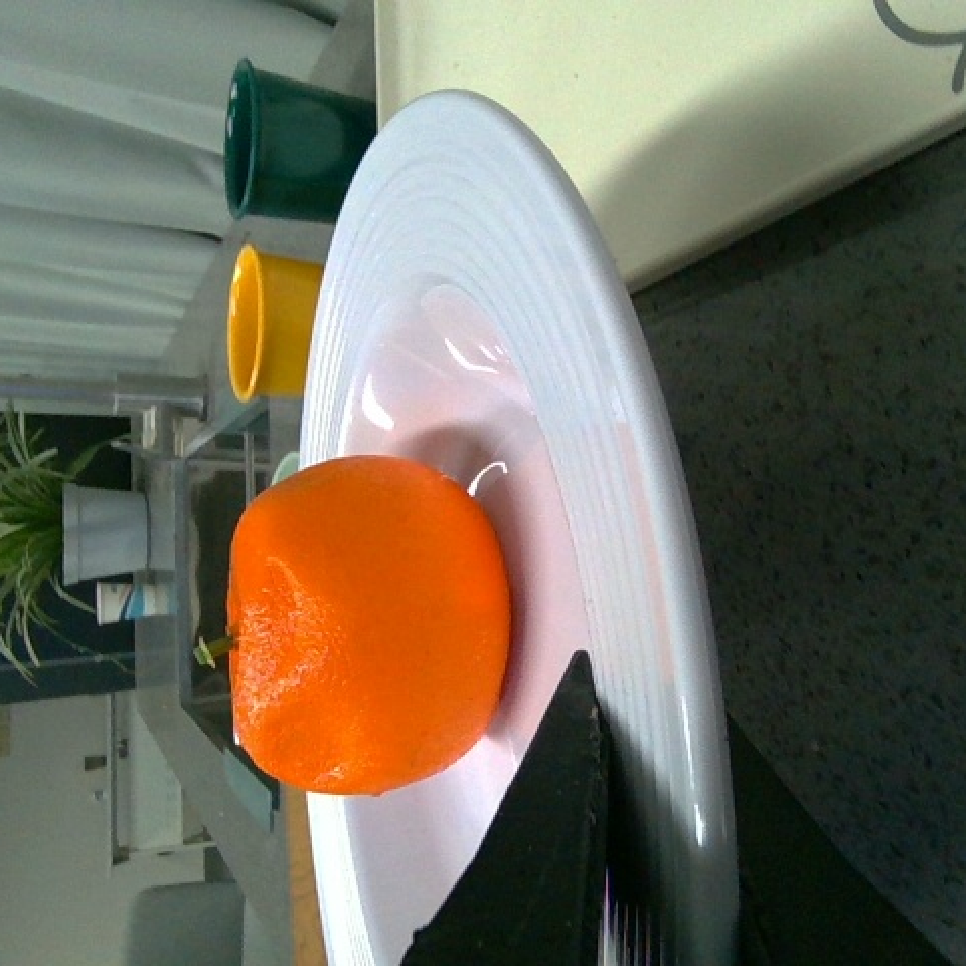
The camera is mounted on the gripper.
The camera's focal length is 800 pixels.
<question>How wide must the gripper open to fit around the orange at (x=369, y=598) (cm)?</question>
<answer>5.7 centimeters</answer>
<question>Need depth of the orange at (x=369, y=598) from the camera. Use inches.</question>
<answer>5.9 inches</answer>
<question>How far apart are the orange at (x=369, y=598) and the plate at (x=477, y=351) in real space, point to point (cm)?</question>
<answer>5.3 centimeters</answer>
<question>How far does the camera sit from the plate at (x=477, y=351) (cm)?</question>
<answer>16.1 centimeters</answer>
